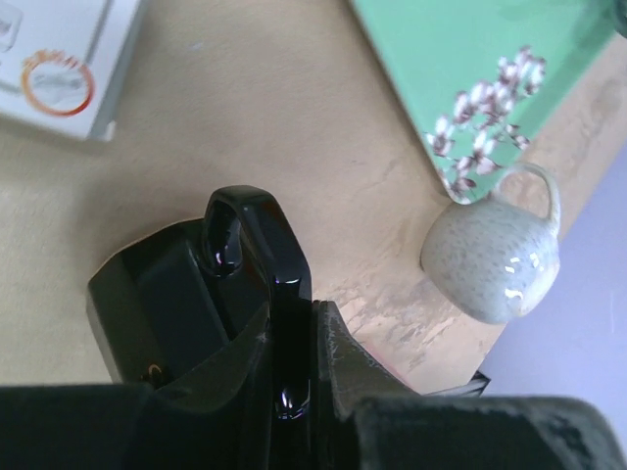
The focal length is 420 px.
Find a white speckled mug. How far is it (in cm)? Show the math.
Position in the image: (490, 259)
Edge pixels: (441, 290), (559, 212)
Size in the image = sqrt((559 - 441)**2 + (290 - 212)**2) = 141 px
Real size ~ 10.7 cm
Depth = focal length * real size / size in the image = 420 * 10.7 / 141 = 31.9 cm
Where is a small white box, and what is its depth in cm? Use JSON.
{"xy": [23, 58], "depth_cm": 10.8}
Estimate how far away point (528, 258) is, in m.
0.30
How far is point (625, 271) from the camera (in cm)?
57.5
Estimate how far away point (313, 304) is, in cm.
13.3
